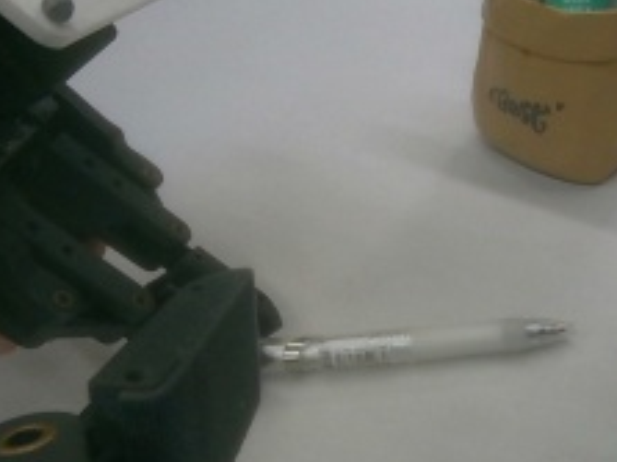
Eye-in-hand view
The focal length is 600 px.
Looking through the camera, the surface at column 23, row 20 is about 5.2 in away.
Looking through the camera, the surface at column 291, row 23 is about 17.7 in away.
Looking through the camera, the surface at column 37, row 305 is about 6.3 in away.
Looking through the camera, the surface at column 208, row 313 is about 3.4 in away.
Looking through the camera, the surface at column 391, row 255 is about 9.6 in away.
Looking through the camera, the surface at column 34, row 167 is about 7.5 in away.
